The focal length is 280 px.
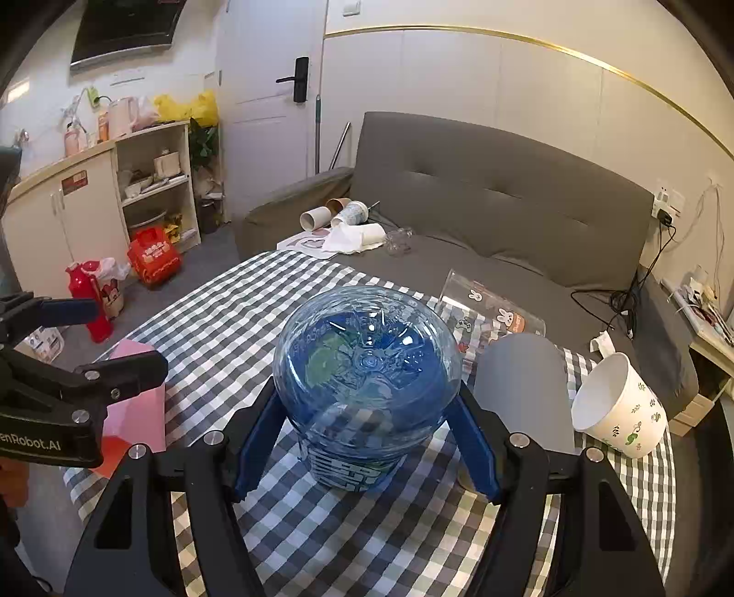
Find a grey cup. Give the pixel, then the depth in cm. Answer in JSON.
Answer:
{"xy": [523, 390], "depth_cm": 13.9}

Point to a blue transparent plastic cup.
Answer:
(367, 367)

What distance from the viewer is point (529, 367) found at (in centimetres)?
15.2

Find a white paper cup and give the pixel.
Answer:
(620,409)

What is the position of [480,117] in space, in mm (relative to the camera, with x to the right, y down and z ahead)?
(419, -702, 809)

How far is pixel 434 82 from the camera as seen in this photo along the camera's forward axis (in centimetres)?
80.8

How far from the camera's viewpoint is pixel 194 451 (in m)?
0.062

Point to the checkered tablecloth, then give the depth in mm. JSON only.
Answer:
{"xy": [321, 542], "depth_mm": 118}

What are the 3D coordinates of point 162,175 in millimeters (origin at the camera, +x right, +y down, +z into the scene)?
(-1201, -778, 1203)

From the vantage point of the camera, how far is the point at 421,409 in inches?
3.35

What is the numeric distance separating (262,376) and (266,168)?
1.568 m

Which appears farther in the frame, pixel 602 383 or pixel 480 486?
pixel 602 383

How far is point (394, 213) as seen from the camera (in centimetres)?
103.0

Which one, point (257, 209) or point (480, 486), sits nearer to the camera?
point (480, 486)

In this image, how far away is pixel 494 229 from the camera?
0.873 m

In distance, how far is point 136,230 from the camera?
3.711 feet

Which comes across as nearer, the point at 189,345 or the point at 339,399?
the point at 339,399

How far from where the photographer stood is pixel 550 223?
0.770 metres

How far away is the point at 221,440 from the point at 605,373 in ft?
0.872

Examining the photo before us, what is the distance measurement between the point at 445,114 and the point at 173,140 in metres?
1.550

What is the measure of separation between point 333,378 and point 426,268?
29.43 inches
